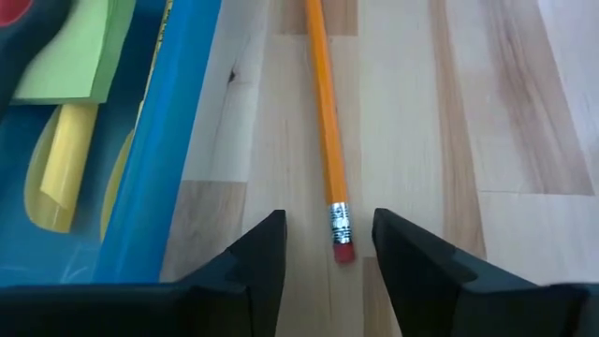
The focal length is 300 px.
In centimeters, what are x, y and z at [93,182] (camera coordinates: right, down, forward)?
(-7.0, 0.3, 10.0)

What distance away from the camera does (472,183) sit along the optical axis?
109 millimetres

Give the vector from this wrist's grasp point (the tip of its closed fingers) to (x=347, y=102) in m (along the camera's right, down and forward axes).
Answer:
(0.006, -0.044, 0.001)

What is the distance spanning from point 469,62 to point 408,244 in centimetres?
8.8

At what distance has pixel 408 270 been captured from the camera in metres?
0.08

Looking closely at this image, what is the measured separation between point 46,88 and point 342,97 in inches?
3.91

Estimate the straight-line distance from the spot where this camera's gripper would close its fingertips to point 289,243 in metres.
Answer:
0.02

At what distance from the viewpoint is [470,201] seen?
0.11 m

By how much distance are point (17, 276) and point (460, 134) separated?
6.30 inches

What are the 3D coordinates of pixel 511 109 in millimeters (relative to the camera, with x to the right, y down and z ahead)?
(81, -24, 116)

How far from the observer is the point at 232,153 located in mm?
109

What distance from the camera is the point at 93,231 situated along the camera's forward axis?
95 mm

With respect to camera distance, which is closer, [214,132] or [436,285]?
[436,285]

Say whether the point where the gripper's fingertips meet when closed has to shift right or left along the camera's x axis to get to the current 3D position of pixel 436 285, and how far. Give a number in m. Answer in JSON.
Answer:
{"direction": "right", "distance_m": 0.019}

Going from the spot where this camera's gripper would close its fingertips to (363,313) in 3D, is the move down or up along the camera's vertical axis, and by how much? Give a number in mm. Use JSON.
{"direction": "down", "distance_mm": 24}

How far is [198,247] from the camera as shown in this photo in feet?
0.33

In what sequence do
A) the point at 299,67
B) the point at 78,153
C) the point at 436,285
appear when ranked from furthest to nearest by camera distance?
1. the point at 299,67
2. the point at 78,153
3. the point at 436,285

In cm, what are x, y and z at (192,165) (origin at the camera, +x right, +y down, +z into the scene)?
(-3.9, -0.2, 10.8)

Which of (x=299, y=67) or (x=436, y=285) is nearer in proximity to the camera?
(x=436, y=285)

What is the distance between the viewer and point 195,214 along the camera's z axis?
0.10 metres

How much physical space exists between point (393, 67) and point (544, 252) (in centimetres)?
8.4

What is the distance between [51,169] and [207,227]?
0.05 m

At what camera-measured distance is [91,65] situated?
0.10m

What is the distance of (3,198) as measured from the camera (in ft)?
0.33

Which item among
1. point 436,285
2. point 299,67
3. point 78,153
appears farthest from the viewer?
point 299,67

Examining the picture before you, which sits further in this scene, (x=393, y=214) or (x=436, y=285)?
(x=393, y=214)

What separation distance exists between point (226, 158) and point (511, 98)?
112 millimetres
